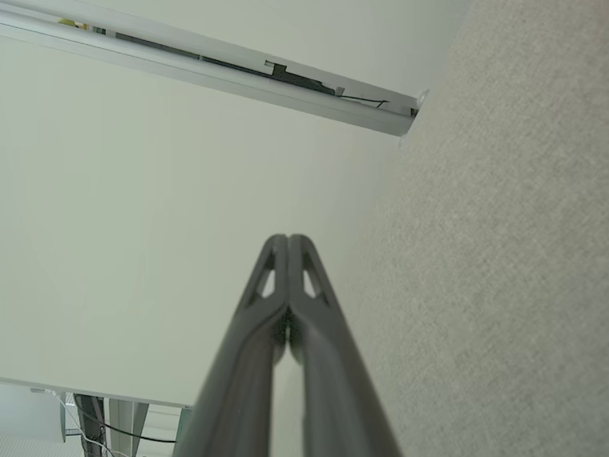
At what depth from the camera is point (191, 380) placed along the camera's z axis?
1.096 m

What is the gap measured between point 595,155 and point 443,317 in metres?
0.120

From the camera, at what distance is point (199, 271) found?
861 mm

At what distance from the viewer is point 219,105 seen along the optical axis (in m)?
0.649

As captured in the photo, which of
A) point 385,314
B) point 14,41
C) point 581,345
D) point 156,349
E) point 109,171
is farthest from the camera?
point 156,349

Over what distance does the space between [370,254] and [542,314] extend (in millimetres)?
221

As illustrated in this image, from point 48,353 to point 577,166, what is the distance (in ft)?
3.908

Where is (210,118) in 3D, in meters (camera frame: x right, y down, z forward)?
(-0.160, -0.187, 0.660)

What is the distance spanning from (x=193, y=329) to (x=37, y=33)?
688mm

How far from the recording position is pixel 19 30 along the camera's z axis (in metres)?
0.563

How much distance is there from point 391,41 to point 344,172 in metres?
0.231

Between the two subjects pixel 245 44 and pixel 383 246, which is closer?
pixel 383 246

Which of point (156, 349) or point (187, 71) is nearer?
point (187, 71)

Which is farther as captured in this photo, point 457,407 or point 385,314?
point 385,314

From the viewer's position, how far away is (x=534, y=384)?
0.168 m

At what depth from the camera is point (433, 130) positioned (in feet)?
1.056

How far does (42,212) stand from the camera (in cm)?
75.0

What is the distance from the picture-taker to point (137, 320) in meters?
0.943

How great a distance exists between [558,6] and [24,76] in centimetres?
71.5

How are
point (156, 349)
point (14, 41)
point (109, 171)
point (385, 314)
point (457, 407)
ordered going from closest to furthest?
point (457, 407) < point (385, 314) < point (14, 41) < point (109, 171) < point (156, 349)

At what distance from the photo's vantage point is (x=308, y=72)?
626 millimetres

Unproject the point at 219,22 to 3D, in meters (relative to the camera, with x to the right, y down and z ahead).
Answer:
(-0.126, -0.307, 0.577)

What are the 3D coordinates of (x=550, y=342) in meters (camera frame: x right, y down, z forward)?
(0.101, 0.047, 0.165)
